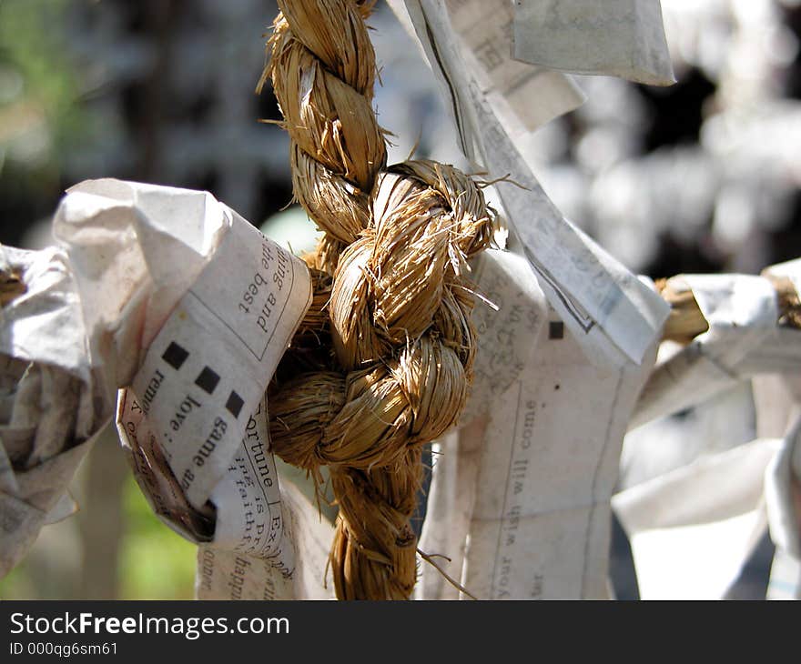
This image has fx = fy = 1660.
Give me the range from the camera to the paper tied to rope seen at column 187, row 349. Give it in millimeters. about 280 millimeters
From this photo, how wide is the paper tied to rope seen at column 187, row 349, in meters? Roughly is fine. about 0.04 meters
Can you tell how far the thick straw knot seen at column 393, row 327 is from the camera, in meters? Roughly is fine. about 0.29 meters
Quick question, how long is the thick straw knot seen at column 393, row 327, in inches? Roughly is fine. about 2 inches
